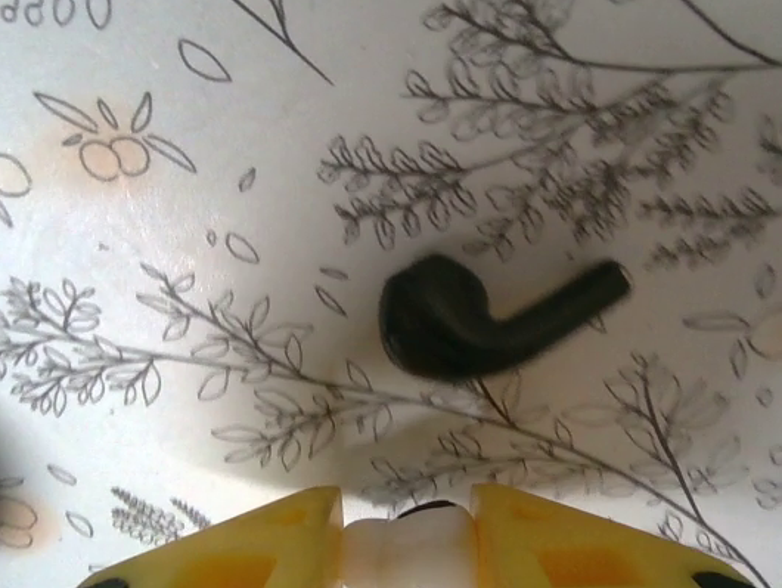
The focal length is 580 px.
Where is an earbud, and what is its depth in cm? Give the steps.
Pixel: (413, 562)
Endpoints: (341, 567), (475, 567)
Size in pixels = 475 - 341 = 134 px
Actual size ≈ 2.0 cm
Depth = focal length * actual size / size in pixels = 580 * 2.0 / 134 = 8.7 cm
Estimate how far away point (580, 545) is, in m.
0.071
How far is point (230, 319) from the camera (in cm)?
8.3
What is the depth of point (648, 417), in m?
0.091
